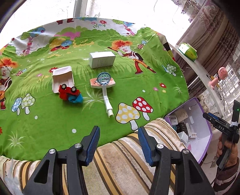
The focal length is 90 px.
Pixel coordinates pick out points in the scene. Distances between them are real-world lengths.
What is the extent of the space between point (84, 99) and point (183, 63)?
4.004 ft

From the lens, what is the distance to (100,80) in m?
0.220

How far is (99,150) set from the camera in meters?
0.147

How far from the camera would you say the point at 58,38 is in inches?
11.91

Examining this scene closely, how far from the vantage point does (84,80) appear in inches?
9.81

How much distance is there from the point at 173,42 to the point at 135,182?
41.58 inches

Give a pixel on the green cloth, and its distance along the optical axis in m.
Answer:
[45,119], 0.166 m

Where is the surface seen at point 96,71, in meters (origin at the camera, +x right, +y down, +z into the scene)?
(-0.072, -0.103, 0.278)

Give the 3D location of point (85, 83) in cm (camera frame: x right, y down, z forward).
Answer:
(-9.2, -5.8, 24.7)

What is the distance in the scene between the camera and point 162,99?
11.04 inches

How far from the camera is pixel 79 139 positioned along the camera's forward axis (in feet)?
0.559

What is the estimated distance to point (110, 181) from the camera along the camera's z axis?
0.090m

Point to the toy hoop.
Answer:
(103,83)

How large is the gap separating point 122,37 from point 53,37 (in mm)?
378

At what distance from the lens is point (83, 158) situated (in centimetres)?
6.5

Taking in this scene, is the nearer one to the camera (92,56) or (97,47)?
(92,56)

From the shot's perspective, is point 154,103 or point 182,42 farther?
point 182,42

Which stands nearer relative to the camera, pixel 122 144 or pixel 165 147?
pixel 165 147

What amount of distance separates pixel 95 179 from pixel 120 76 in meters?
0.280
